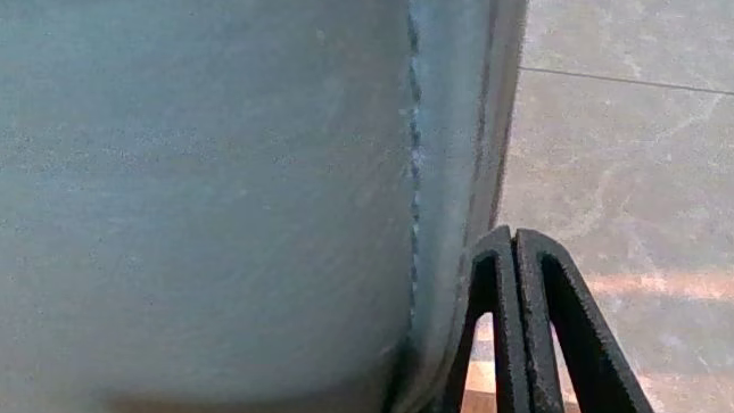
Q1. Could you estimate how far pixel [656, 319] is from the camera?
A1. 0.89 m

Q2. Could you estimate how far pixel [551, 77] is from the camera?
A2. 1.21 m

Q3. Could you estimate how far pixel [706, 371] is from the camera?
A3. 0.83 m

Q4. Could you estimate how far pixel [651, 355] is from the camera?
A4. 0.85 m

Q5. Could you estimate how far pixel [565, 38] is from the camera?
A5. 1.29 m

Q6. Could you estimate how far pixel [572, 32] is from the camera?
A6. 1.30 m

Q7. Estimate the distance that separates pixel [656, 319] and pixel [549, 62].
A7. 0.53 m

